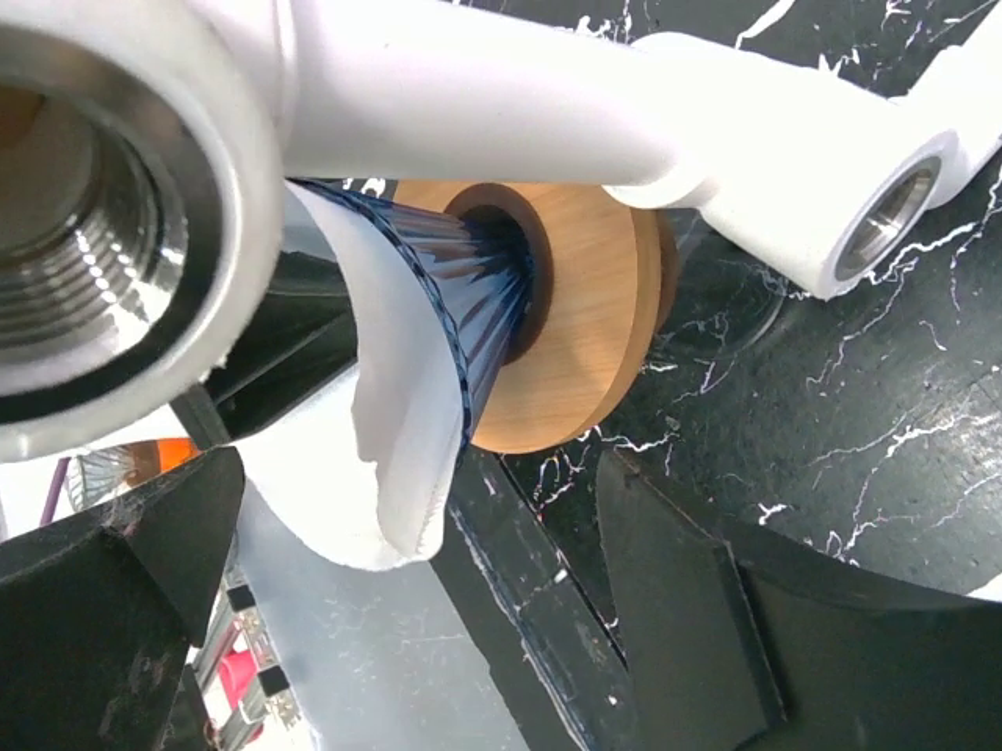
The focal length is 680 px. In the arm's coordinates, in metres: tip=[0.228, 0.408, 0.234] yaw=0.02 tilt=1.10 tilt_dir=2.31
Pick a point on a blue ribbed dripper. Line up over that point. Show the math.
Blue ribbed dripper: pixel (468, 258)
Going straight down, the gripper lands at: (830, 378)
Error right in the picture ≈ -0.029 m
Error up in the picture ≈ 0.046 m
Picture right, in the arm's axes = (cos(yaw), sin(yaw)) = (cos(0.02), sin(0.02)) = (1.000, 0.020)
Picture up, in the arm's axes = (-sin(yaw), cos(yaw)) = (-0.020, 1.000)
Move = error right · picture right + error up · picture up = -0.029 · (1.000, 0.020) + 0.046 · (-0.020, 1.000) = (-0.030, 0.045) m
New position = tip + move = (0.228, 0.408) + (-0.030, 0.045) = (0.198, 0.453) m
Length of the move = √((-0.030)² + 0.045²) = 0.054 m
Lined up to begin with (within 0.02 m)? 0.054 ≥ 0.02, so no
